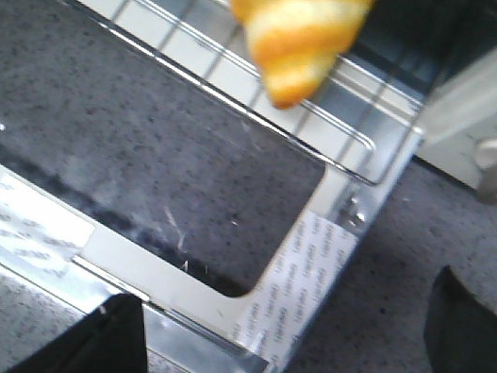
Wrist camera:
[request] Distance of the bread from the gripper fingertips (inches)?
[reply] 4.4
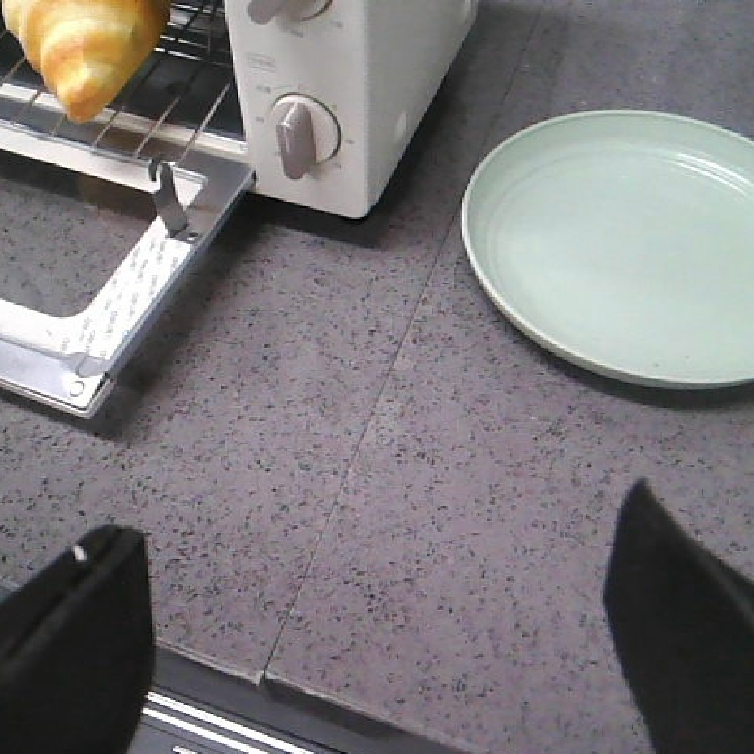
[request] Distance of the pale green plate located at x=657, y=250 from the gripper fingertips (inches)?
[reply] 13.8
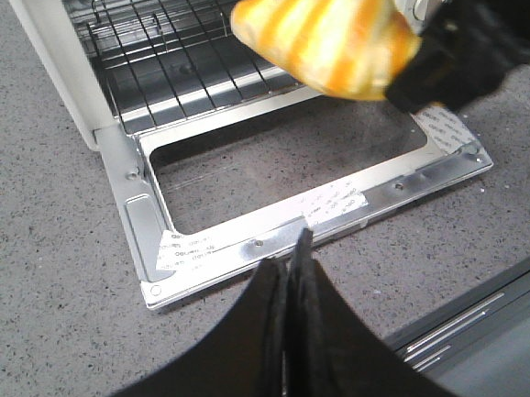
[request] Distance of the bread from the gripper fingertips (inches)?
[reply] 7.8
